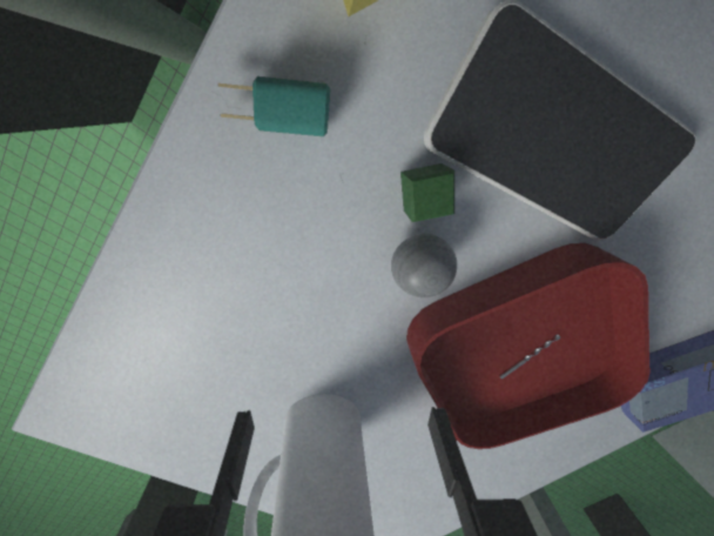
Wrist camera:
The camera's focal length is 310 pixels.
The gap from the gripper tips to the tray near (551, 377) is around 24.7 centimeters.
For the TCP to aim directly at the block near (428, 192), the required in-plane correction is 4.8 centimeters to the right and 6.0 centimeters up.
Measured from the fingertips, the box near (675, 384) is 30.9 centimeters away.
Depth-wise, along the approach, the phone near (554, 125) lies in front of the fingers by 11.0 centimeters.
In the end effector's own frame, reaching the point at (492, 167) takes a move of 8.8 centimeters to the right, 6.9 centimeters up and 10.9 centimeters forward.
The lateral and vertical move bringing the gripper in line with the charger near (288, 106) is 2.3 centimeters to the left and 10.0 centimeters up.
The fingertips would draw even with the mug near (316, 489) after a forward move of 3.1 centimeters.
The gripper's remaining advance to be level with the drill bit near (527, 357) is 11.0 centimeters.
